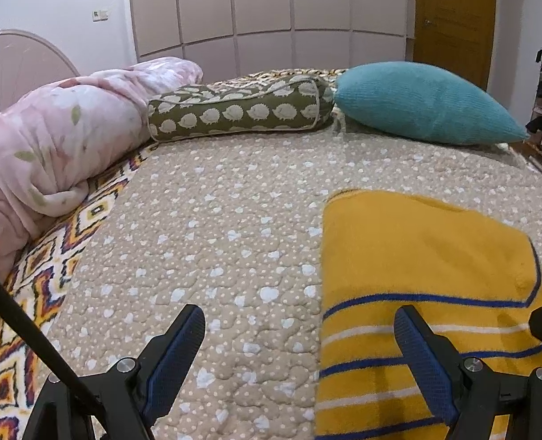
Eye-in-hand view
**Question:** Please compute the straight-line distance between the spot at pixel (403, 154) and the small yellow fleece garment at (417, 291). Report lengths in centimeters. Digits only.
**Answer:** 34.7

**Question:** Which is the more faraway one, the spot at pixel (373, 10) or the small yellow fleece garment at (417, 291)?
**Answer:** spot at pixel (373, 10)

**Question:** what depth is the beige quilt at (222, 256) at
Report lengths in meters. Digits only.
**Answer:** 0.301

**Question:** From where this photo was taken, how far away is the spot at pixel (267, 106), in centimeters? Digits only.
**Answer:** 50.8

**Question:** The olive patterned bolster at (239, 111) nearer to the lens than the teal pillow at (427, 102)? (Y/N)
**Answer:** N

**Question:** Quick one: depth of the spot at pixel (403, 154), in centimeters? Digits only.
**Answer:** 43.3

